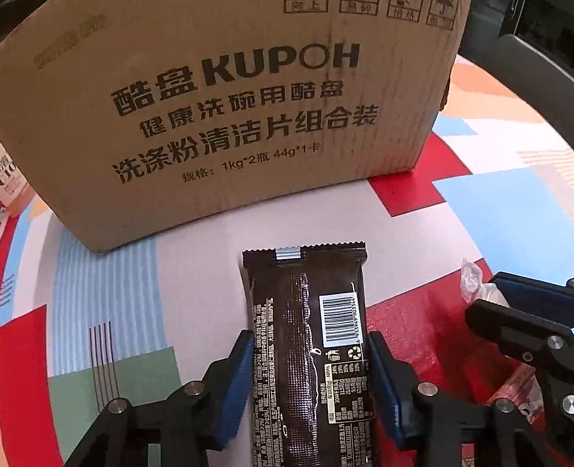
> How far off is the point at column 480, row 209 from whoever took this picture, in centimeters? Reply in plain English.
The point at column 480, row 209 lies at roughly 16.1 centimeters from the camera.
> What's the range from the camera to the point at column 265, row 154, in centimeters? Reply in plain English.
Seen from the camera, the point at column 265, row 154 lies at a depth of 13.4 centimeters.
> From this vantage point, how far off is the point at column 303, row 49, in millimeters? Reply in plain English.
The point at column 303, row 49 lies at roughly 92 millimeters from the camera.
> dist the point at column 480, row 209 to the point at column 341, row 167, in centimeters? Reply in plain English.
The straight-line distance between the point at column 480, row 209 and the point at column 341, row 167 is 10.9 centimeters.
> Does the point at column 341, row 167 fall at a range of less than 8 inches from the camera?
Yes
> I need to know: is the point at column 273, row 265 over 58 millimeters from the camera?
Yes
